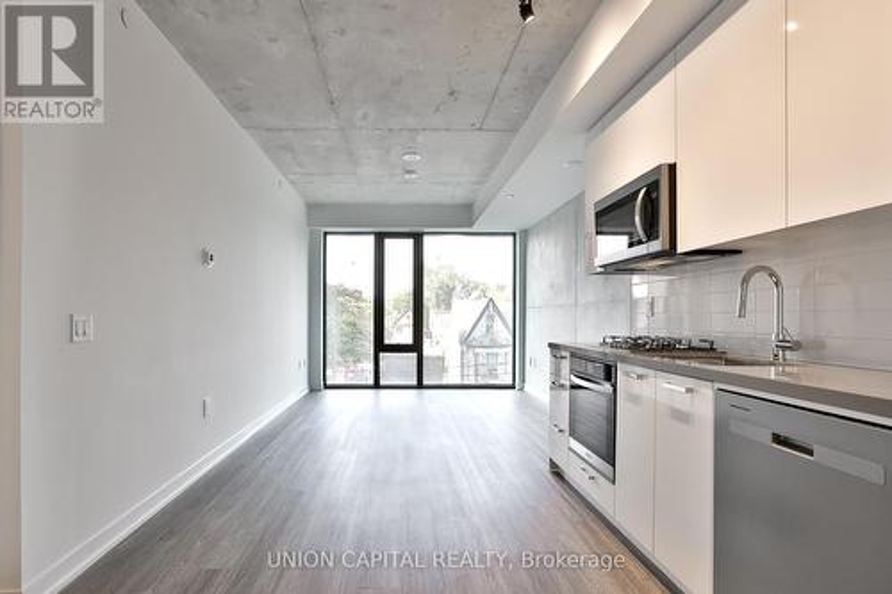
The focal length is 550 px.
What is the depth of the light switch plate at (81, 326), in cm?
230.5
